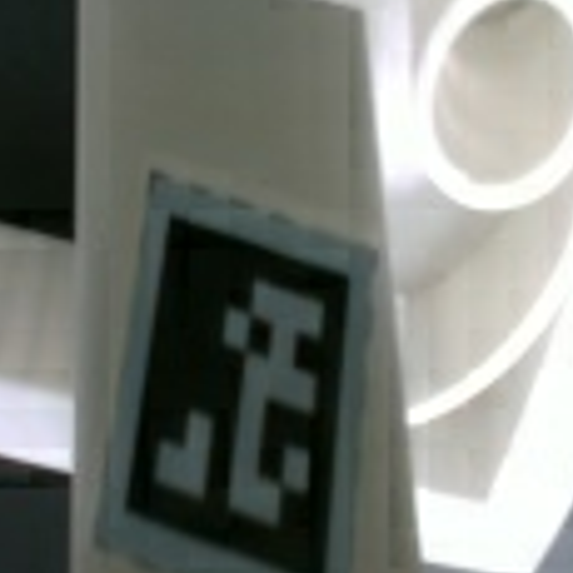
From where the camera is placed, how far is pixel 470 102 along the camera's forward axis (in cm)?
16.3

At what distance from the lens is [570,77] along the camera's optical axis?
15.1 cm

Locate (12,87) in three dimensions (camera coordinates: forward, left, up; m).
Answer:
(0.193, 0.069, 0.028)

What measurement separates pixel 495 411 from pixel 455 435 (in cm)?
1.2

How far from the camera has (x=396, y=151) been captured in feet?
0.603

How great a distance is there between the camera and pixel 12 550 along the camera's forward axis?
0.291 m

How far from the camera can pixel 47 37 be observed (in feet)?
0.611

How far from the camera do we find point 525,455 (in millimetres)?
197

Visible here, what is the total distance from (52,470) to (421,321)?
138mm

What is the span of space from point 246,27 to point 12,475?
0.206 metres

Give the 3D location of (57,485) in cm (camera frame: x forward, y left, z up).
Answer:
(27.0, 8.1, -4.0)

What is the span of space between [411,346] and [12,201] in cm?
10.8

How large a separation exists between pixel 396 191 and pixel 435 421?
0.139ft

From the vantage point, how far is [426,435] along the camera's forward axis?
212mm

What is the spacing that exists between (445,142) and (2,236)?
0.125 m

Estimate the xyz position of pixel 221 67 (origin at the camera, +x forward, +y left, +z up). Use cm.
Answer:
(9.0, 0.7, 1.4)

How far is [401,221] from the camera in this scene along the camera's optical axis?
0.634 ft

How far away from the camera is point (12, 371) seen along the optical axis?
0.204 meters
